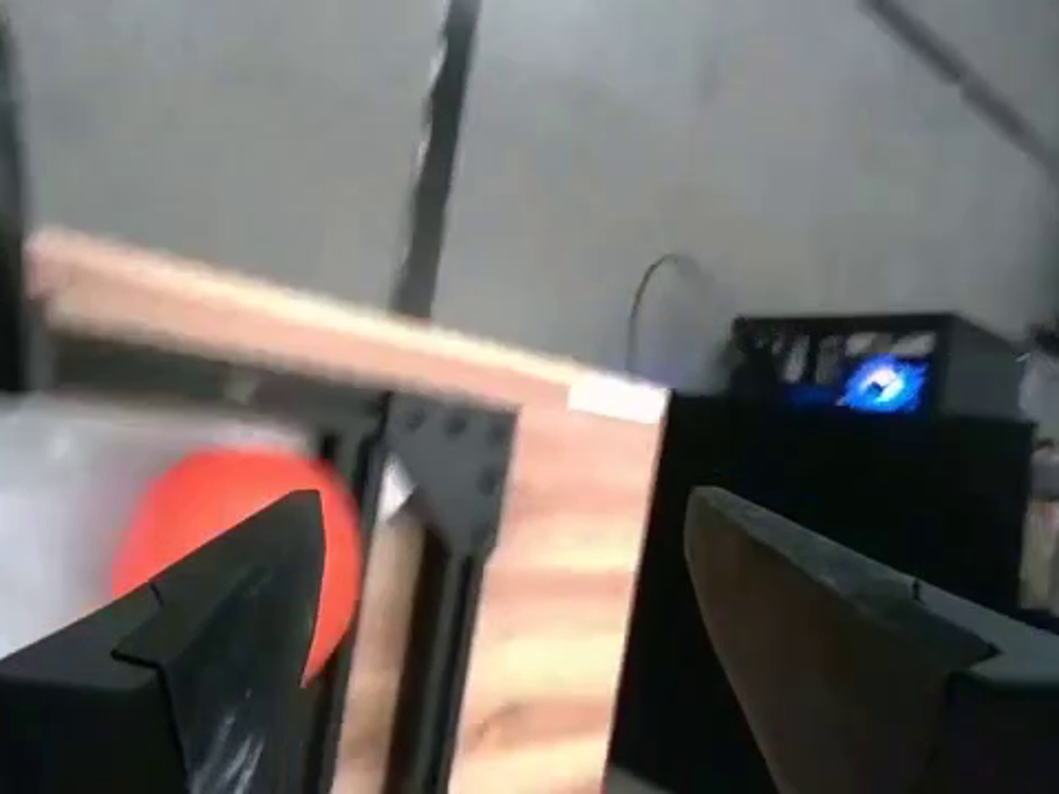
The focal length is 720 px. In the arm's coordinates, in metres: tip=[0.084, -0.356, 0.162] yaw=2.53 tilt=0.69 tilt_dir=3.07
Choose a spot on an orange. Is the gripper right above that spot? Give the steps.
Orange: at (201, 519)
Going straight down, the gripper lands at: (252, 457)
Offset right in the image ~ -0.016 m
Offset up in the image ~ -0.015 m
Image right, in the arm's axes = (cos(yaw), sin(yaw)) = (cos(2.53), sin(2.53)) = (-0.819, 0.574)
Image up, in the arm's axes = (-sin(yaw), cos(yaw)) = (-0.574, -0.819)
Move = offset right * image right + offset up * image up = -0.016 * (-0.819, 0.574) + (-0.015) * (-0.574, -0.819) = (0.022, 0.003) m
New position = tip + move = (0.084, -0.356) + (0.022, 0.003) = (0.106, -0.353) m
Length of the move = sqrt(0.022**2 + 0.003**2) = 0.022 m
Lined up (within 0.02 m)? 0.022 >= 0.02, so no
